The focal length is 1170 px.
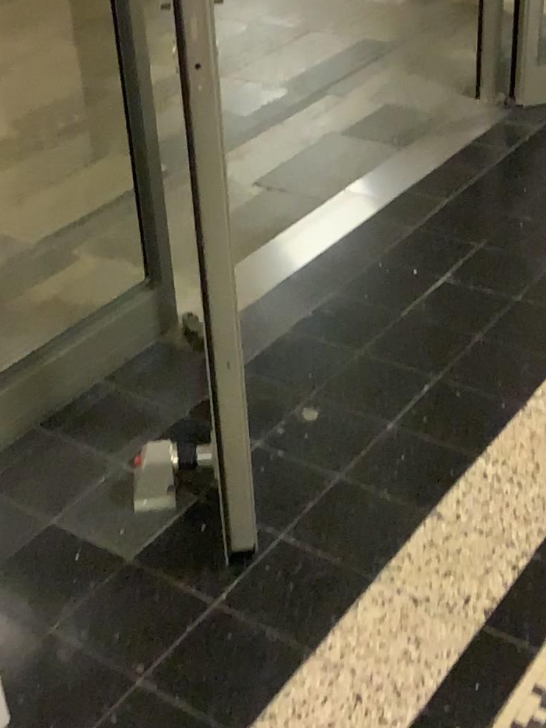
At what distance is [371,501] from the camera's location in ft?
7.51

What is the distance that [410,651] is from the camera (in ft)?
6.46

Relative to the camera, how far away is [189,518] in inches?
89.3

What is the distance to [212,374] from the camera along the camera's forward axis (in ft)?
7.27

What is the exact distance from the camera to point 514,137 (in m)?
3.71

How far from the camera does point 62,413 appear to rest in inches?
102

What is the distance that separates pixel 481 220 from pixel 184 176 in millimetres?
1685

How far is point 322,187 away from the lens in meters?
3.50

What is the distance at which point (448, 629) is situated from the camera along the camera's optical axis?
6.58ft

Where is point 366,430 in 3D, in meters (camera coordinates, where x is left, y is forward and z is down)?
(-0.19, 2.48, 0.14)

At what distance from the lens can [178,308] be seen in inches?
109

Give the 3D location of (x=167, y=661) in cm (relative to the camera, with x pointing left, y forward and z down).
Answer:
(17, 197, 49)

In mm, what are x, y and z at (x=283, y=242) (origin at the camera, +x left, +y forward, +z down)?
(-28, 3191, -332)
